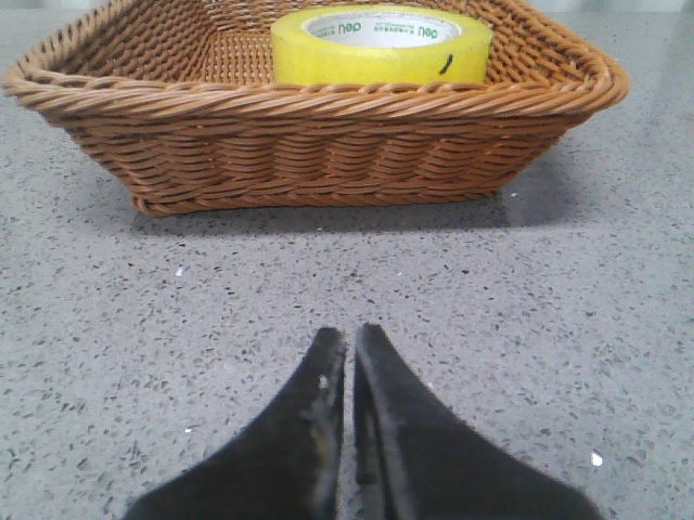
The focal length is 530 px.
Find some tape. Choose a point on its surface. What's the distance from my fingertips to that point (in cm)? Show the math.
Where the fingertips would meet: pixel (345, 390), depth ≈ 11.6 cm
Tape: pixel (367, 49), depth ≈ 23.4 cm
Ahead = object depth − fingertip depth = 23.4 − 11.6 = 11.8 cm
Right of the fingertips ≈ 0.9 cm
Down from the fingertips ≈ -11.5 cm
Distance = √(ahead² + right² + down²) = √(11.8² + 0.9² + (-11.5)²) = 16.5 cm
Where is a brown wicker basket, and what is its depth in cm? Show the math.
Position in the image: (159, 86)
Opposite edges: (25, 107), (606, 107)
Apparent size = 606 − 25 = 581 px
True size ≈ 20.7 cm
Distance from the camera = focal length × true size / apparent size = 530 × 20.7 / 581 = 18.9 cm
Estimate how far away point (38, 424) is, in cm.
15.4
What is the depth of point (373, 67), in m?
0.23
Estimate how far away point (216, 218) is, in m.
0.24
